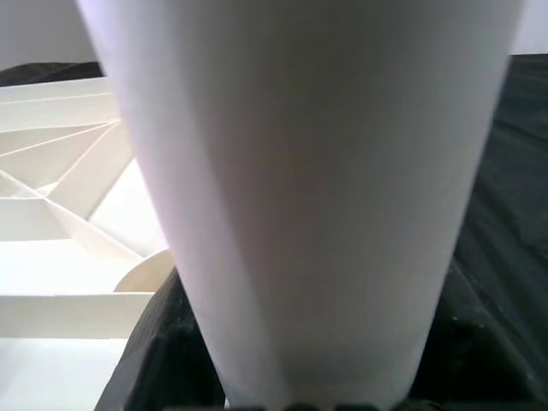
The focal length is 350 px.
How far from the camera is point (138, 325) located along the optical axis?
0.065 m

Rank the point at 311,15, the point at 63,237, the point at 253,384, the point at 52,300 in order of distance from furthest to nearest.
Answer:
the point at 63,237 > the point at 52,300 > the point at 253,384 > the point at 311,15

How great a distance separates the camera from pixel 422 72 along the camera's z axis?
4.0 cm

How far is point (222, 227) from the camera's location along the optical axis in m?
0.053

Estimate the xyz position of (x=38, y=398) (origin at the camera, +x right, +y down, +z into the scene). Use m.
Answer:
(-0.101, 0.084, 0.147)

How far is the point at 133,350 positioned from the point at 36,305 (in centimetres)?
14.1

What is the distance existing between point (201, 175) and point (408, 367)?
0.049 meters

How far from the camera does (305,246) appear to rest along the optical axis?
0.052 metres

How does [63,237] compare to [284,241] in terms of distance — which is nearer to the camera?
[284,241]

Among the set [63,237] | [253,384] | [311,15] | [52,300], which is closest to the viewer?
[311,15]

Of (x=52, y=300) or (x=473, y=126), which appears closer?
(x=473, y=126)

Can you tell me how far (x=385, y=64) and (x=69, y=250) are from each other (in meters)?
0.242

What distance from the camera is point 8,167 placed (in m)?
0.275

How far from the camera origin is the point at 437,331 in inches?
2.38

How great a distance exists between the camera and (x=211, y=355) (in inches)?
2.51

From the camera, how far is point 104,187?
27.4 cm

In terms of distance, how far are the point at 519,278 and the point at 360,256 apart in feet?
0.726

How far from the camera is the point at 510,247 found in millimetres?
241

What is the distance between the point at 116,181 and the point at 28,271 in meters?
0.097

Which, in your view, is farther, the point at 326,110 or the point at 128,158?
the point at 128,158

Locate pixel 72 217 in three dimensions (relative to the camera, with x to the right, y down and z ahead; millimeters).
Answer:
(-130, 11, 220)

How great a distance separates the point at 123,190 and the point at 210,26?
26.4 centimetres

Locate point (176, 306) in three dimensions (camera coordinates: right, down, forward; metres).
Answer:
(-0.018, 0.020, 0.065)
